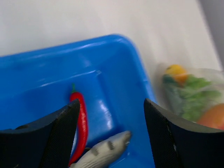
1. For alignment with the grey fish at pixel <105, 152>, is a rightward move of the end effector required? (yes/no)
no
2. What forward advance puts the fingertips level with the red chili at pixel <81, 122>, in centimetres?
4.1
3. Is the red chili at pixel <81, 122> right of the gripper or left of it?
left
